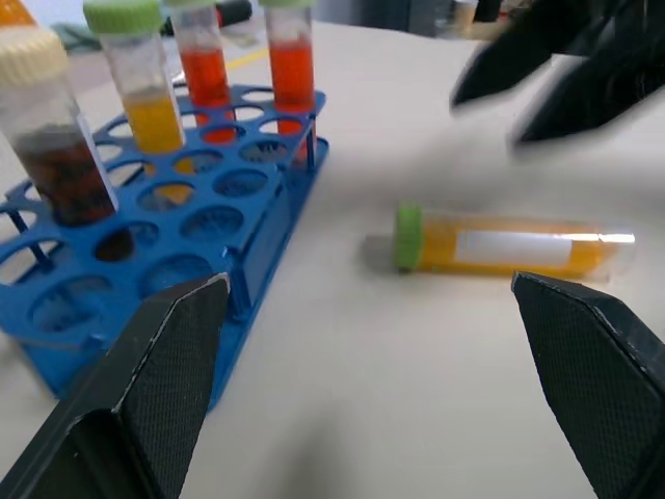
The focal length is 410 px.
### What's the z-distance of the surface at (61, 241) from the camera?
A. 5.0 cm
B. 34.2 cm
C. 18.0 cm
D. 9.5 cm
C

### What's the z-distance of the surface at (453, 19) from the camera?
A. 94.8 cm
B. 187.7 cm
A

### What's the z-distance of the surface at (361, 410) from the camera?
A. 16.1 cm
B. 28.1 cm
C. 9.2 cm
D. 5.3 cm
A

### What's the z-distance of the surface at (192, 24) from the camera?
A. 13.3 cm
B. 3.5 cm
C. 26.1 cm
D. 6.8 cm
C

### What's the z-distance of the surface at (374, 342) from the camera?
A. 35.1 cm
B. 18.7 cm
B

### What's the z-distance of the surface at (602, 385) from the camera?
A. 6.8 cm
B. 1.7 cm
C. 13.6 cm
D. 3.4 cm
A

